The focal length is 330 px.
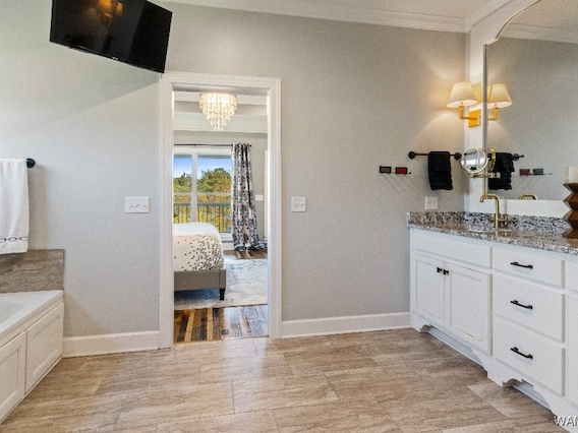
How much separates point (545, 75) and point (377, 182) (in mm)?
1358

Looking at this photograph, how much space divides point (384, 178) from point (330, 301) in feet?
3.79

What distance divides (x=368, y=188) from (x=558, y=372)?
66.0 inches

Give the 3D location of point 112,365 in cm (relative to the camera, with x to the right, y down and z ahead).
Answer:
(-122, 103, 222)

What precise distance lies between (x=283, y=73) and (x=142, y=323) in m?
2.25

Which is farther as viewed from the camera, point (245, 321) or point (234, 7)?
point (245, 321)

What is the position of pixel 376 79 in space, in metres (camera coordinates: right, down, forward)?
(0.74, -1.17, 2.83)

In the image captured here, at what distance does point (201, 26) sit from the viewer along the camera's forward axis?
2.50 meters

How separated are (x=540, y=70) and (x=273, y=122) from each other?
1974 mm

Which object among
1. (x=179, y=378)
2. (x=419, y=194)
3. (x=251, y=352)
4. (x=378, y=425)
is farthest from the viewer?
(x=419, y=194)

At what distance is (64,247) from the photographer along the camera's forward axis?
2.32m

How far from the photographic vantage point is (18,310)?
199cm

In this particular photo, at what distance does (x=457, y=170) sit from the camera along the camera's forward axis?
3.04 meters

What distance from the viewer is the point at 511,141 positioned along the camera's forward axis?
8.61ft

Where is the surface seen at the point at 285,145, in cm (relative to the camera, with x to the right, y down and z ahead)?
(-3, -57, 266)

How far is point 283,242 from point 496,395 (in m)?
1.66

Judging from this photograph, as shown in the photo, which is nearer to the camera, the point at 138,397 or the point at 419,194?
the point at 138,397

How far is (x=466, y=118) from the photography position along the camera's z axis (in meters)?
2.96

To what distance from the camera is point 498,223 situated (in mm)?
2534

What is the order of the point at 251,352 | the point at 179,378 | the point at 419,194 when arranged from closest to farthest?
the point at 179,378 → the point at 251,352 → the point at 419,194

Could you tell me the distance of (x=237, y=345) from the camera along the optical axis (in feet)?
8.35

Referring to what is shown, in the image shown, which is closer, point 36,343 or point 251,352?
point 36,343

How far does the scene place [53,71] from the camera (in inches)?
90.0
